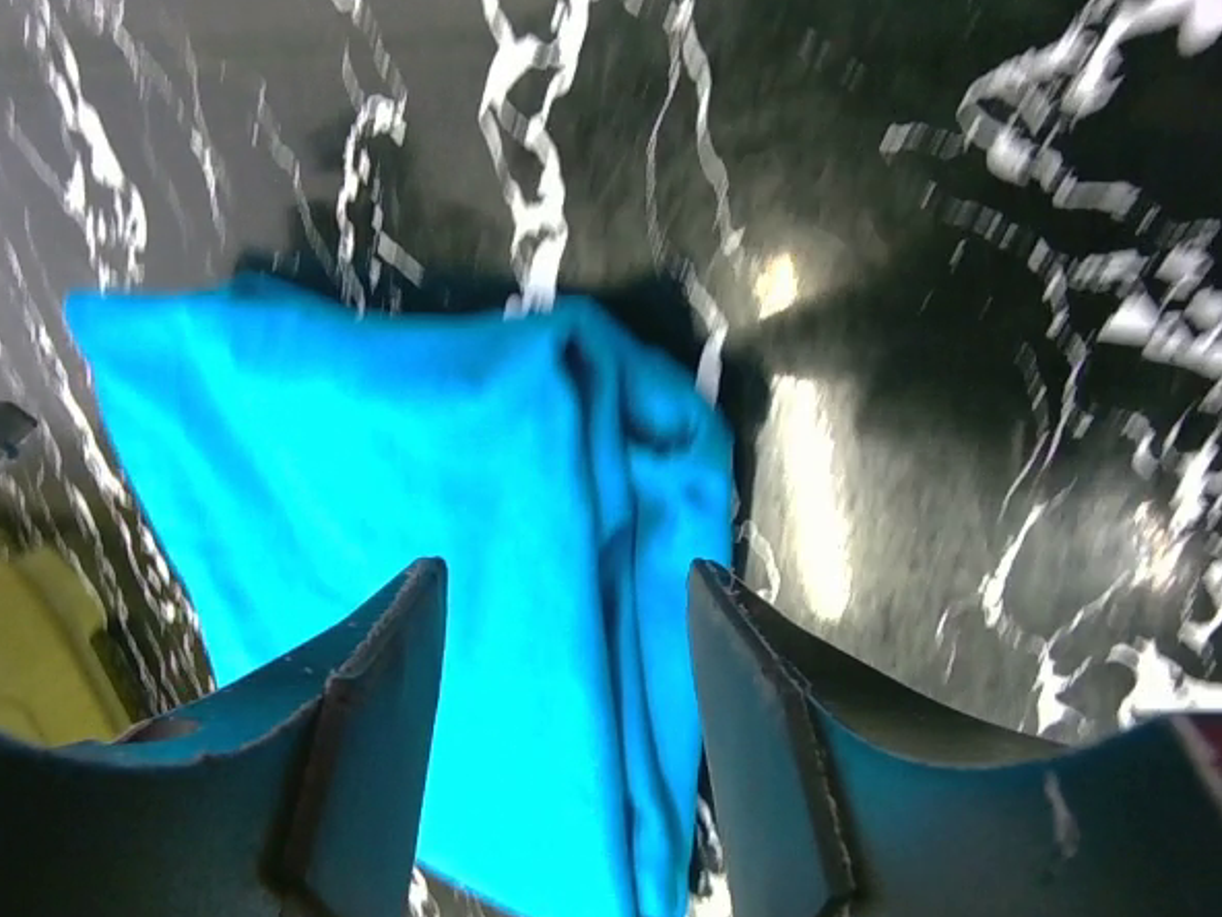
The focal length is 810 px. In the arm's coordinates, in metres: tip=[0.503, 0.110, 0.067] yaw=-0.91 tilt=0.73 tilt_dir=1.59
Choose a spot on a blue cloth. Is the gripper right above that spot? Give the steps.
Blue cloth: pixel (306, 445)
Spot straight below the gripper: (680, 484)
Gap right in the image ≈ -0.104 m
Gap up in the image ≈ -0.009 m, ignoring height (the point only appears above the landing spot because of the viewpoint)
Image right, in the arm's axes = (cos(yaw), sin(yaw)) = (cos(-0.91), sin(-0.91)) = (0.614, -0.790)
Image up, in the arm's axes = (-sin(yaw), cos(yaw)) = (0.790, 0.614)
Move = gap right · image right + gap up · image up = -0.104 · (0.614, -0.790) + (-0.009) · (0.790, 0.614) = (-0.071, 0.077) m
Goal = tip + move = (0.503, 0.110) + (-0.071, 0.077) = (0.432, 0.187) m
Distance to move = √((-0.071)² + 0.077²) = 0.105 m
Lined up (within 0.02 m)? 0.105 ≥ 0.02, so no
